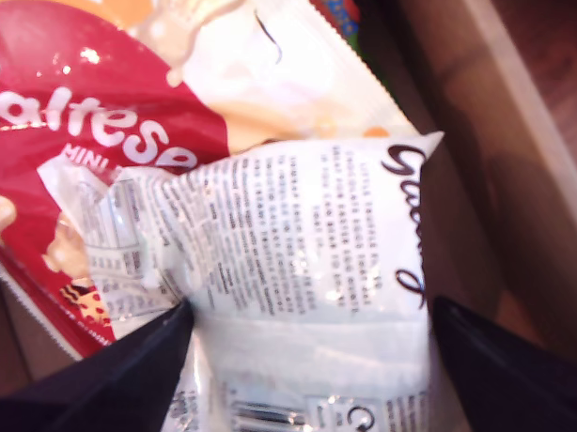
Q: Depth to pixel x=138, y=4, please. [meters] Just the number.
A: 0.111
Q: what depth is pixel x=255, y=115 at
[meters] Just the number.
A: 0.116
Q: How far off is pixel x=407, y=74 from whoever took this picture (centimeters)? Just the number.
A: 16.4
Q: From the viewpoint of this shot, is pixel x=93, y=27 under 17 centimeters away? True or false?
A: True
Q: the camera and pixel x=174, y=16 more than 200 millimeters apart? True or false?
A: False
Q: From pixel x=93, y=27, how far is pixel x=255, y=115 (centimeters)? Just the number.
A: 4.9
